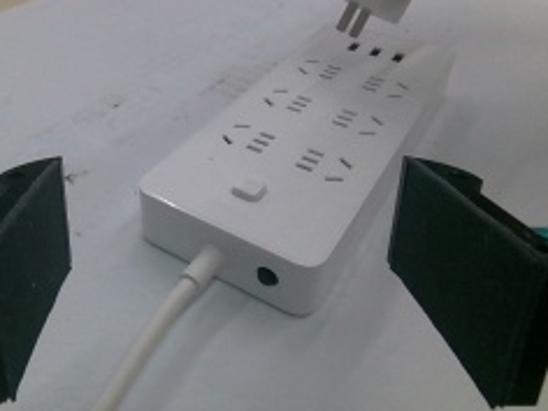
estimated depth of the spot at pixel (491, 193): 27.8 cm
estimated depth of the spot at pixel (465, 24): 46.6 cm
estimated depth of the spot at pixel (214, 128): 24.9 cm
